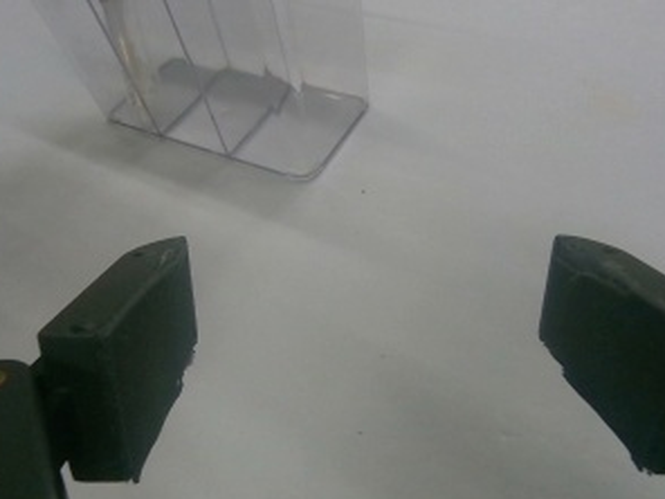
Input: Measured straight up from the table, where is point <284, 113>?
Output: Its height is 3.5 centimetres.
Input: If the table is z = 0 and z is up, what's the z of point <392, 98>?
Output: Its height is 0.0 centimetres.
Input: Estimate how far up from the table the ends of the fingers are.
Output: The drop is 4.9 centimetres.
